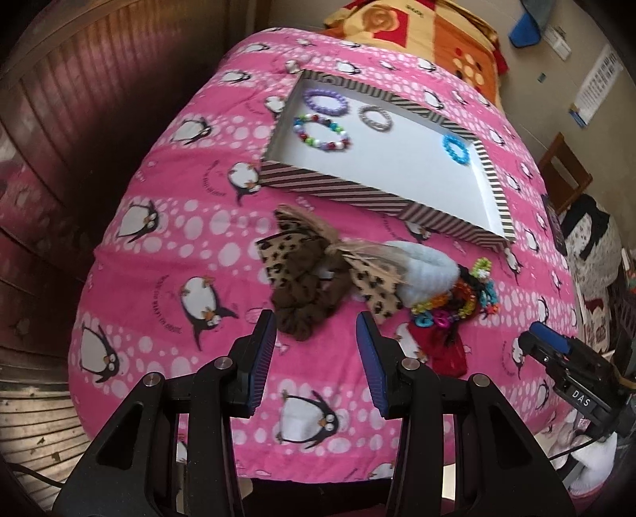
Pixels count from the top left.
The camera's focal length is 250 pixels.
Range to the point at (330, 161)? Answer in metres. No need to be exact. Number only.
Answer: 0.27
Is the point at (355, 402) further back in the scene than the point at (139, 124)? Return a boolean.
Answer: False
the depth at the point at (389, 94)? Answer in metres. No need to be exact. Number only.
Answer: 0.31
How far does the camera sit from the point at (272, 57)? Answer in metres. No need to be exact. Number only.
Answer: 0.33
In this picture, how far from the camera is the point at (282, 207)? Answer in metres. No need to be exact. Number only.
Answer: 0.19
